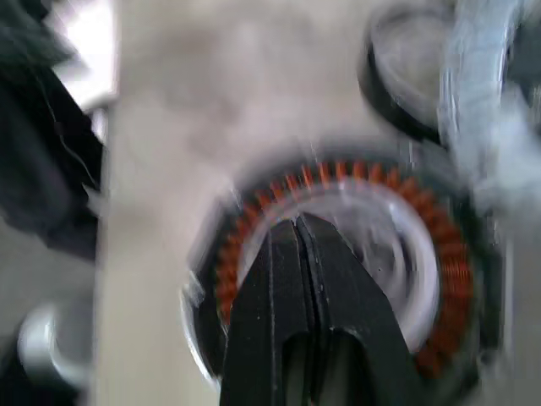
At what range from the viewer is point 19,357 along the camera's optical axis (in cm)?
27.6

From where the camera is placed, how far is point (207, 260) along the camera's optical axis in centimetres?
11.2

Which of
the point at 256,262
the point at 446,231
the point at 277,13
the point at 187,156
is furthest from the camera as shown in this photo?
the point at 277,13

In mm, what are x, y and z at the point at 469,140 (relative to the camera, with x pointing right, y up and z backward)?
(60, 18, -99)

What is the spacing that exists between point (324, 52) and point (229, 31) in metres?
0.087

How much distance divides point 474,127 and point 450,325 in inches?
2.24

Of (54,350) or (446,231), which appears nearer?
(446,231)

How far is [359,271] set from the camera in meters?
0.073

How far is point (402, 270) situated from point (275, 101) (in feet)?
0.402

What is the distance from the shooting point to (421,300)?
91 mm

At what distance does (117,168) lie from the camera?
20.5 centimetres

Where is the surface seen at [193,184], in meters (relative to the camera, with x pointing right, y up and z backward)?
(-0.038, 0.009, -0.174)

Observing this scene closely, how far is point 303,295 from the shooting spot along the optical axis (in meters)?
0.063

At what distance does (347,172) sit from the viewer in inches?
4.66

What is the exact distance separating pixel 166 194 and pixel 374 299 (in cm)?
13.6

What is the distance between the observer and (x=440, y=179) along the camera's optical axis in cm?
10.5

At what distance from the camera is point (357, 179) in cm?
11.6

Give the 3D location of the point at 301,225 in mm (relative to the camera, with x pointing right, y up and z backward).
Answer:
(10, -7, -99)

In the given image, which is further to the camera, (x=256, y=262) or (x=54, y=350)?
(x=54, y=350)

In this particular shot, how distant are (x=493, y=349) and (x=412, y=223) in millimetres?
38

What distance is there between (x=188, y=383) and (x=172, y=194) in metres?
0.091

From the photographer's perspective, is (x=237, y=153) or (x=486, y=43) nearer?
(x=486, y=43)

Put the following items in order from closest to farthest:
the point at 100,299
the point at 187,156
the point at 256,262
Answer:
the point at 256,262 < the point at 100,299 < the point at 187,156
